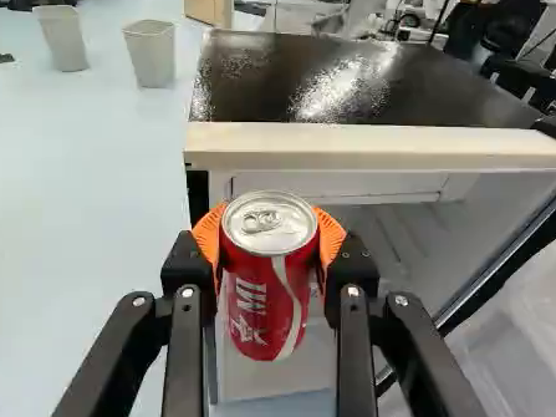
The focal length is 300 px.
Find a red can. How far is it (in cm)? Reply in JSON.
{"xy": [268, 227], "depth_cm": 16.4}
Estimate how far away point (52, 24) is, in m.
1.960
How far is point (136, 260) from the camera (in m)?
1.061
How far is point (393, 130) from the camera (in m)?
0.329
